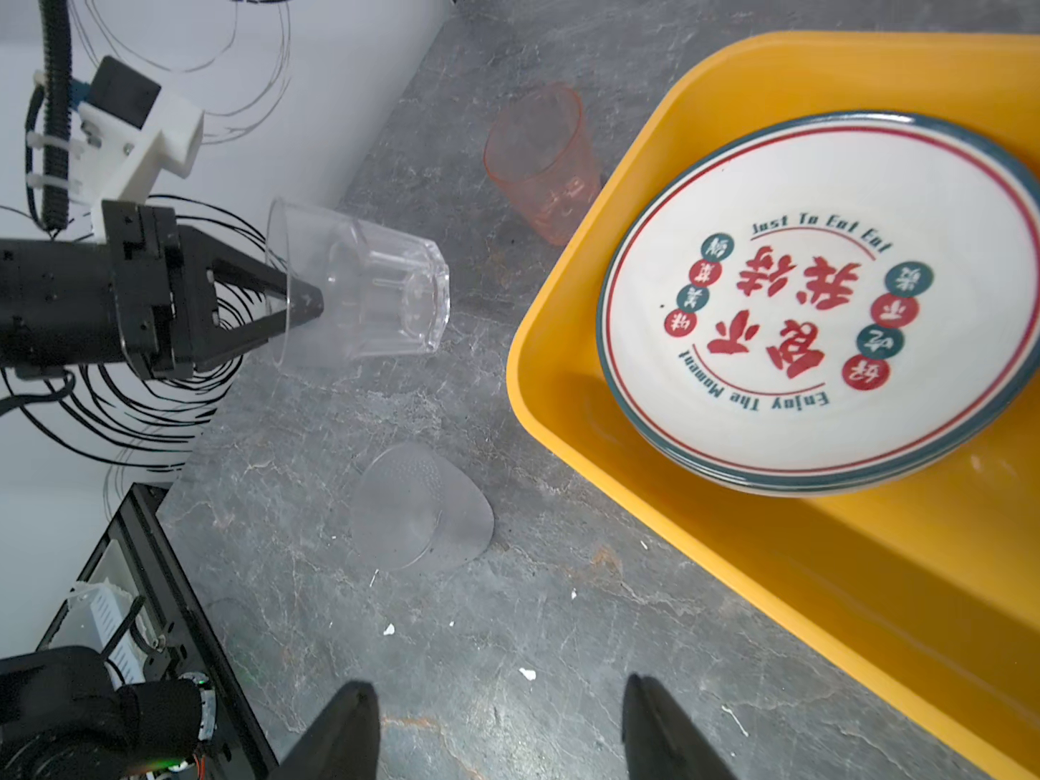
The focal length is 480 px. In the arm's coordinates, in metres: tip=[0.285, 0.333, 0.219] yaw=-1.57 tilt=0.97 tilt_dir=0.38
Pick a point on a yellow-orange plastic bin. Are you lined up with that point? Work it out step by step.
Yellow-orange plastic bin: at (997, 586)
Where the gripper would land if lowered vertically: (675, 666)
Gap right in the image: about 0.141 m
Gap up in the image: about 0.031 m
Image right, in the arm's axes = (cos(yaw), sin(yaw)) = (cos(-1.57), sin(-1.57)) = (0.001, -1.000)
Image up, in the arm's axes = (-sin(yaw), cos(yaw)) = (1.000, 0.001)
Move = gap right * image right + gap up * image up = 0.141 * (0.001, -1.000) + 0.031 * (1.000, 0.001) = (0.031, -0.141) m
Goal = tip + move = (0.285, 0.333) + (0.031, -0.141) = (0.316, 0.192) m
Distance to move = sqrt(0.031^2 + (-0.141)^2) = 0.144 m
Lined up (within 0.02 m)? 0.144 >= 0.02, so no
